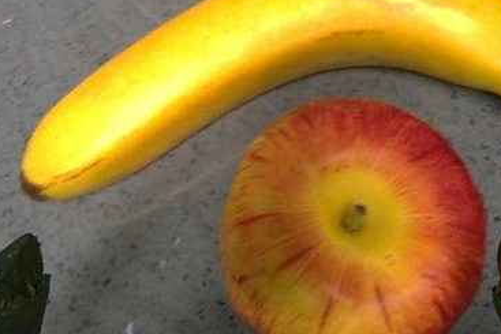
How much reach is still needed along the approach axis to get level with the banana @ (292, 56) (centimetres)? Tell me briefly.
=> Around 9.9 centimetres forward.
Give me the side offset to the apple @ (352, 233), measured from the fingertips. Use centimetres. Tell me briefly.
=> About 2.4 centimetres right, I think.
Horizontal alignment with the banana @ (292, 56) requires moving which way, left or right? Tell me briefly.
=> Right, judging by the image.
Looking down the gripper's axis, how far ahead of the tips is the apple @ (352, 233) (centimetres)? Tell me briefly.
=> 1.8 centimetres forward.
